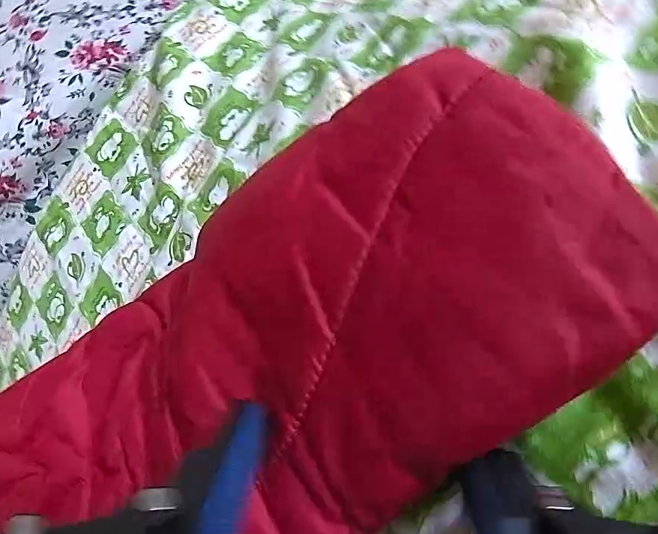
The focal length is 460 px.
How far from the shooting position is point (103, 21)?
321 millimetres

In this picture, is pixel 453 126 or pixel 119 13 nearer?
pixel 453 126

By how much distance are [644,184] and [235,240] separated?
113 millimetres

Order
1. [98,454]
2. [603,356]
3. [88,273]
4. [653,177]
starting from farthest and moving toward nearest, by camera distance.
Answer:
[88,273]
[98,454]
[653,177]
[603,356]

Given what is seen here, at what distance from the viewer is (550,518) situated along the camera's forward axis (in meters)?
0.065

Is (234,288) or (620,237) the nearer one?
(620,237)

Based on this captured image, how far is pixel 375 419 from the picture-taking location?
94mm

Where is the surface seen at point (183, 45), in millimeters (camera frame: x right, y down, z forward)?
(-112, -170, 311)

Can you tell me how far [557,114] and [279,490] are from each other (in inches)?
4.26

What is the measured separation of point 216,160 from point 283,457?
202 mm

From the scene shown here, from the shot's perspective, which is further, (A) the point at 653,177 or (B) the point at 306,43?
(B) the point at 306,43

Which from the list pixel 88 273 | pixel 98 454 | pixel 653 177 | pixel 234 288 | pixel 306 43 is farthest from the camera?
pixel 88 273

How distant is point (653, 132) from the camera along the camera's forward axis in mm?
98

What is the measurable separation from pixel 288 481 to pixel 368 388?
1.27 inches

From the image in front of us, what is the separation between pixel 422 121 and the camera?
10.1cm

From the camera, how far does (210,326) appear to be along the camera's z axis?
0.430ft

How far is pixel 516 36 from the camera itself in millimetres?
147

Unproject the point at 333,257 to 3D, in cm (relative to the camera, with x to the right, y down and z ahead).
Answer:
(0.1, -0.2, 10.6)

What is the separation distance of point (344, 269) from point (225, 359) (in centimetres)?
4.6

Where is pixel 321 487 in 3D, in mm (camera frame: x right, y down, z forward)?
(-2, 51, 99)

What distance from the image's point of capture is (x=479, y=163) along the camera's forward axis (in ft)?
0.296

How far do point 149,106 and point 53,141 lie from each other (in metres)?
0.102

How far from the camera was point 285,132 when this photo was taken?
0.744 feet
